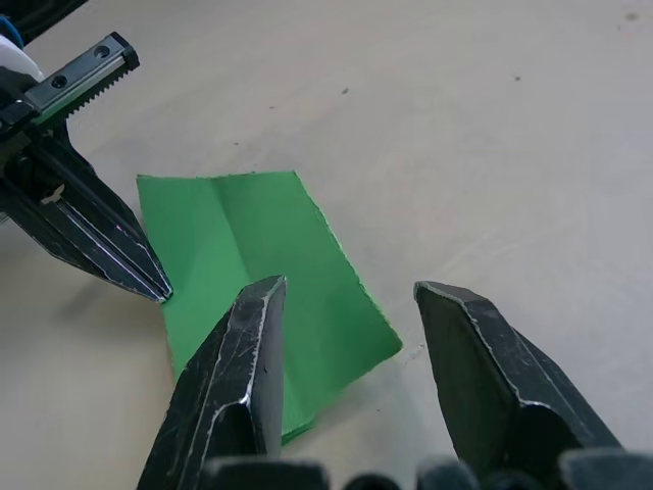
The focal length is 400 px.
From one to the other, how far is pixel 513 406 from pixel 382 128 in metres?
0.153

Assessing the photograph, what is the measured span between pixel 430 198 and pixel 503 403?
111mm

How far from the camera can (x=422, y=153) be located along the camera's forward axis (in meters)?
0.176

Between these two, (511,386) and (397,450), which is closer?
(511,386)

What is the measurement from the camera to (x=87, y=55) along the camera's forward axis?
14.7 centimetres

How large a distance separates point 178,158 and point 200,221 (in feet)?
0.221

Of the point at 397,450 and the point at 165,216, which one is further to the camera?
the point at 165,216

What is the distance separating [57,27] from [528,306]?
1.689ft

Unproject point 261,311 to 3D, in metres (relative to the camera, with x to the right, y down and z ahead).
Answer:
(-0.013, 0.013, 0.076)

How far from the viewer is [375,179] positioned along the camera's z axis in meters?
0.177

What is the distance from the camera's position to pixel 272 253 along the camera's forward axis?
0.519 feet

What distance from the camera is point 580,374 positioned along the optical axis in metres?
0.112

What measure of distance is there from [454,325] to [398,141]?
0.122 meters

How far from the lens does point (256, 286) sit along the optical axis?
0.088 metres

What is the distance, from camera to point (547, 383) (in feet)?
0.206

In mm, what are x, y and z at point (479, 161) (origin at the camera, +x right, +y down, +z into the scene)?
(62, -34, 165)

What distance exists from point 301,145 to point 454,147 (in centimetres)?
7.4

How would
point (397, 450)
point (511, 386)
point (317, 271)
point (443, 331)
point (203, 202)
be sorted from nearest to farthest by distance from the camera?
point (511, 386) → point (443, 331) → point (397, 450) → point (317, 271) → point (203, 202)

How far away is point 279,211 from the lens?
0.169 metres

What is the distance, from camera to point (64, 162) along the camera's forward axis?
15.2 cm

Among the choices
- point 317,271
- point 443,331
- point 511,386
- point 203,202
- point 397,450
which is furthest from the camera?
point 203,202

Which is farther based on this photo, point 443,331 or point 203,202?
point 203,202

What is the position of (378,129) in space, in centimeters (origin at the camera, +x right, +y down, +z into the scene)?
(2.4, -5.5, 19.2)
